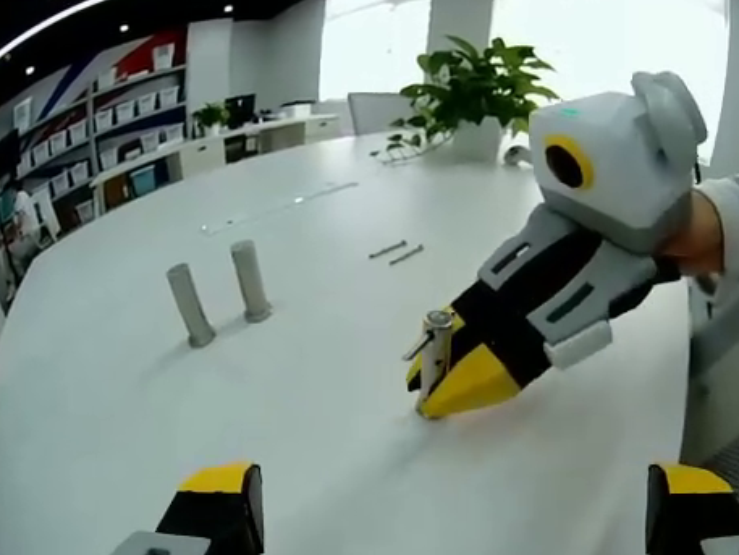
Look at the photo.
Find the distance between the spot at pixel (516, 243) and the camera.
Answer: 0.179 meters.
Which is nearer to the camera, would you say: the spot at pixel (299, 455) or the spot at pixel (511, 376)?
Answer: The spot at pixel (511, 376).
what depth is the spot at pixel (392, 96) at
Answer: 1.410 meters.
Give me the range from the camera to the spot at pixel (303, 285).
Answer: 0.324 meters.
